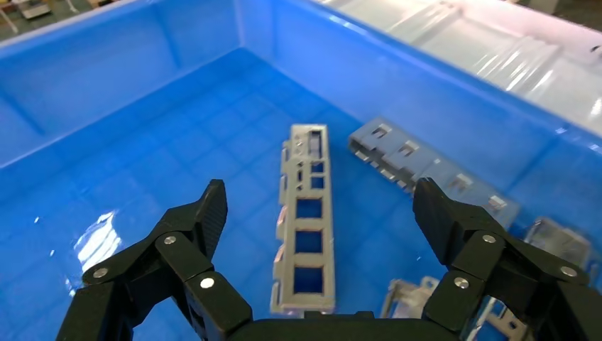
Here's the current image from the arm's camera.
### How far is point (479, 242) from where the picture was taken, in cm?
Point (479, 242) sits about 10.5 cm away.

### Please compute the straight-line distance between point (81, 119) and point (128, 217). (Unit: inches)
Straight line: 4.2 in.

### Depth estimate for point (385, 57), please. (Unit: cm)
Estimated at 21.5 cm.

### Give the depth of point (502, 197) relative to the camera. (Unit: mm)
The depth is 201 mm.

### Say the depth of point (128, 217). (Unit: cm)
Its depth is about 20.8 cm.

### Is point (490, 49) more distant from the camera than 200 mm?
Yes.

